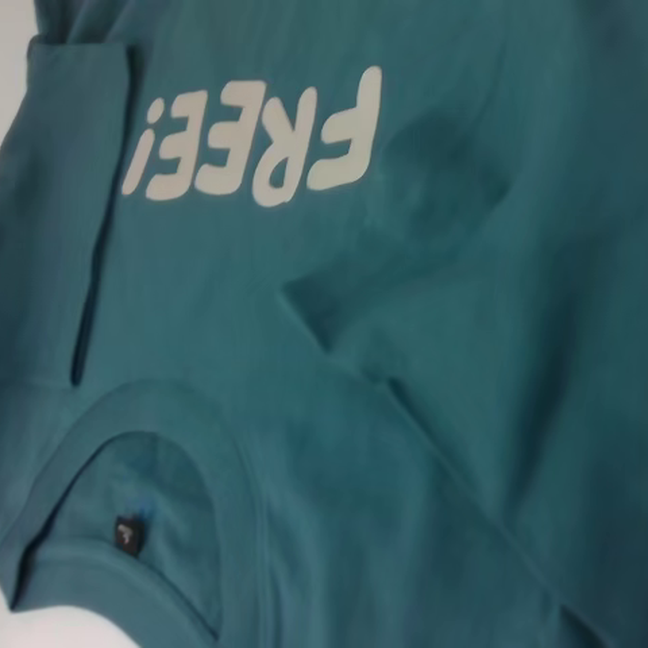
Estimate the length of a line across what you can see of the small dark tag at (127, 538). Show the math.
Physical span ≈ 1.4 cm
Endpoints: (126, 552), (130, 518)
Span in the image = sqrt((130 - 126)^2 + (552 - 518)^2) = 34 px
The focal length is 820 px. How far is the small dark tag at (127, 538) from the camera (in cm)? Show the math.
Depth = focal length * physical span / span in the image = 820 * 1.4 / 34 = 33.8 cm
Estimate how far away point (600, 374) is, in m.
0.215
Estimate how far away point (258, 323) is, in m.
0.329
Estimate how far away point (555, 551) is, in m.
0.210
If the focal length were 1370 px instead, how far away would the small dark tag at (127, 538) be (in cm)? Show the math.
Depth = focal length * physical span / span in the image = 1370 * 1.4 / 34 = 56.4 cm
